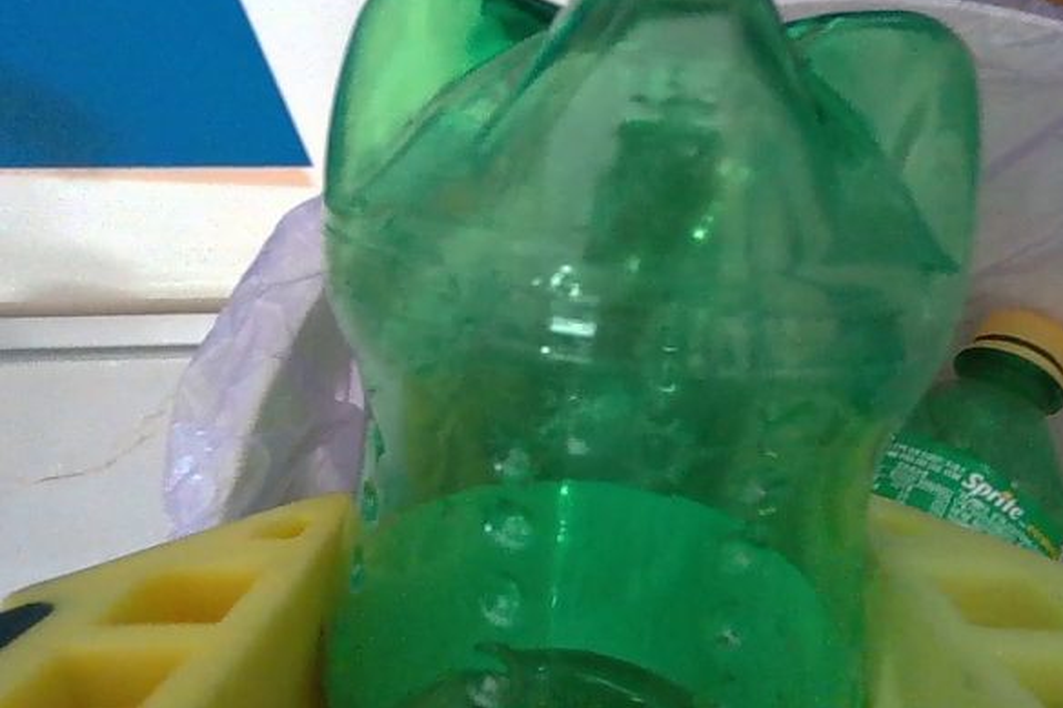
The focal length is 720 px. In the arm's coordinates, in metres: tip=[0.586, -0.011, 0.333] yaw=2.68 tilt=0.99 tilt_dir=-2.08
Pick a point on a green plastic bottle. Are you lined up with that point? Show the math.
Green plastic bottle: at (637, 348)
Where the gripper would land, going straight down: (589, 528)
Error right in the picture ≈ 0.002 m
Error up in the picture ≈ 0.009 m
Picture right, in the arm's axes = (cos(yaw), sin(yaw)) = (cos(2.68), sin(2.68)) = (-0.895, 0.445)
Picture up, in the arm's axes = (-sin(yaw), cos(yaw)) = (-0.445, -0.895)
Move = error right × picture right + error up × picture up = 0.002 × (-0.895, 0.445) + 0.009 × (-0.445, -0.895) = (-0.006, -0.007) m
New position = tip + move = (0.586, -0.011) + (-0.006, -0.007) = (0.580, -0.018) m
Distance to move = √((-0.006)² + (-0.007)²) = 0.009 m
Lined up (within 0.02 m)? 0.009 < 0.02, so yes
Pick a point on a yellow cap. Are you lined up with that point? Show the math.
Yellow cap: at (1027, 341)
Where the gripper would land, going straight down: (589, 528)
Error right in the picture ≈ 0.142 m
Error up in the picture ≈ 0.073 m
Picture right, in the arm's axes = (cos(yaw), sin(yaw)) = (cos(2.68), sin(2.68)) = (-0.895, 0.445)
Picture up, in the arm's axes = (-sin(yaw), cos(yaw)) = (-0.445, -0.895)
Move = error right × picture right + error up × picture up = 0.142 × (-0.895, 0.445) + 0.073 × (-0.445, -0.895) = (-0.160, -0.002) m
New position = tip + move = (0.586, -0.011) + (-0.160, -0.002) = (0.426, -0.013) m
Distance to move = √((-0.160)² + (-0.002)²) = 0.160 m
Lined up (within 0.02 m)? 0.160 ≥ 0.02, so no
